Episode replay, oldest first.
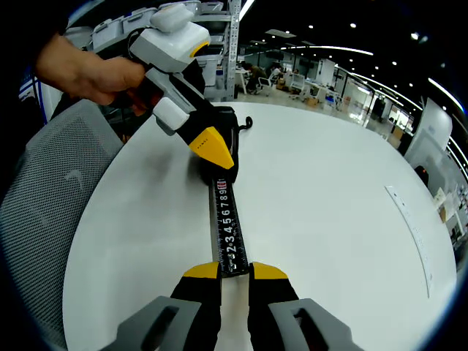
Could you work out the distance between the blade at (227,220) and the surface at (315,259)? 4.1 inches.
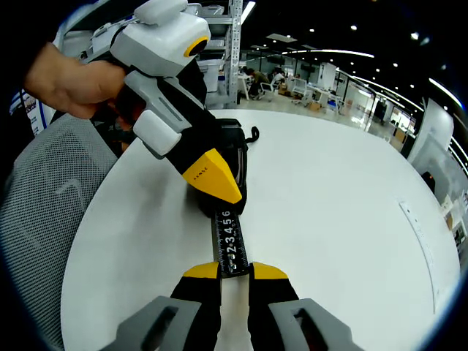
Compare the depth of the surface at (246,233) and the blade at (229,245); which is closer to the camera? The blade at (229,245).
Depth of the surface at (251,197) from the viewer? 7.6 inches.
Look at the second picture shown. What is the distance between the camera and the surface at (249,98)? 140.3 inches.
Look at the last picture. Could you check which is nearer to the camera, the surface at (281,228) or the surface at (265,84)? The surface at (281,228).
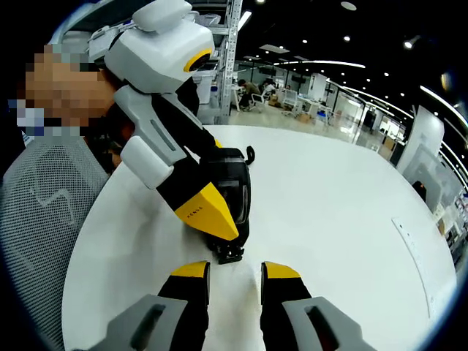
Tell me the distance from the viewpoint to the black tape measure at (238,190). 4.8 inches.
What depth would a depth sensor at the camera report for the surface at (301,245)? 6.7 inches.
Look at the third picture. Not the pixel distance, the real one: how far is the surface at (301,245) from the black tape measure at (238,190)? 4.6 inches.
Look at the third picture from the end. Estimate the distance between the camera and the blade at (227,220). 5.5 inches.
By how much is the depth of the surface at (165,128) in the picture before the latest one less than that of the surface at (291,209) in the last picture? 5.1 inches.
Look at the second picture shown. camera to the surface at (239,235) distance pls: 5.1 inches.
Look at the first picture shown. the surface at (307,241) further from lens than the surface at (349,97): Nope.
